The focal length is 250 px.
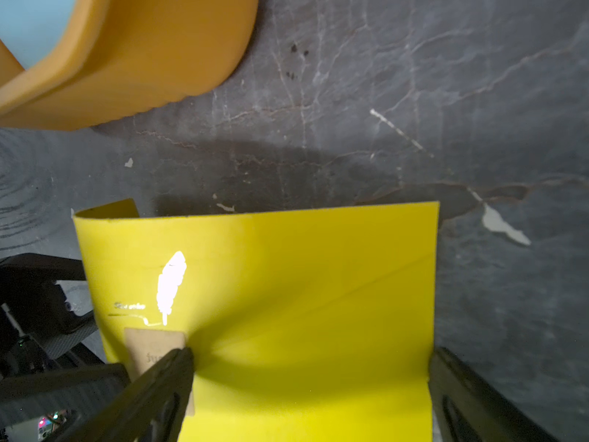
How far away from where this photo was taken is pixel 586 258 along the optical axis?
0.067 meters

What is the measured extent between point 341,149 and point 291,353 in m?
0.079

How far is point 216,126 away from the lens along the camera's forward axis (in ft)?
0.452

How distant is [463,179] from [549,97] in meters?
0.029

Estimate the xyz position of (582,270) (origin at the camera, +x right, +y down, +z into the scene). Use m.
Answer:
(0.086, 0.014, 0.068)

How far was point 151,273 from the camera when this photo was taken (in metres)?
0.099

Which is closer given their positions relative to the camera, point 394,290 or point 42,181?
point 394,290

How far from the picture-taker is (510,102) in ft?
0.235

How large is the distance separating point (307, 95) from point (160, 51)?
5.7 centimetres

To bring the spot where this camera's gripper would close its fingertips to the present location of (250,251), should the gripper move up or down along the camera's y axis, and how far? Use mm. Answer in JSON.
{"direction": "up", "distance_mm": 40}

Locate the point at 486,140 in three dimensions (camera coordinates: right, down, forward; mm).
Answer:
(62, -24, 76)

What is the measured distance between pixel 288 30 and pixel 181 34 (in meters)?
0.044

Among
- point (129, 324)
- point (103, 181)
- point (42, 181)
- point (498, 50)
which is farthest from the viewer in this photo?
point (42, 181)

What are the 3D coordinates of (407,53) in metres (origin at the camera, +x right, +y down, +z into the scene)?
(0.040, -0.055, 0.085)

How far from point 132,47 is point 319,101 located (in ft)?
0.222

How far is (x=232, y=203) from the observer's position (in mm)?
139

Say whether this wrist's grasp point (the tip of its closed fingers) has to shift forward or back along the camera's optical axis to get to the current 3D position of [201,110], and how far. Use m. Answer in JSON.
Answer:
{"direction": "forward", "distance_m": 0.047}

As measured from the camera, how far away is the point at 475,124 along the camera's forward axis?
0.077 metres

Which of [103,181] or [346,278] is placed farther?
[103,181]

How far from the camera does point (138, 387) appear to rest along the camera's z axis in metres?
0.076

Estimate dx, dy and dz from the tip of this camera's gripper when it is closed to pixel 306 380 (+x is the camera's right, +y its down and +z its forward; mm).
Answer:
(-2, 8, 3)

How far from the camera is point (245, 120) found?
0.127 m

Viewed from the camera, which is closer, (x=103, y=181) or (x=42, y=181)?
(x=103, y=181)

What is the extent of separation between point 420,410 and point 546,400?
1.59 inches

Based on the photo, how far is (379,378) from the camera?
9.5 centimetres

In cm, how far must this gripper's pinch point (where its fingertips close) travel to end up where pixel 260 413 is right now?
3.2

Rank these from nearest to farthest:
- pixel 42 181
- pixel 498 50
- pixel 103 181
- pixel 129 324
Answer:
pixel 498 50 < pixel 129 324 < pixel 103 181 < pixel 42 181
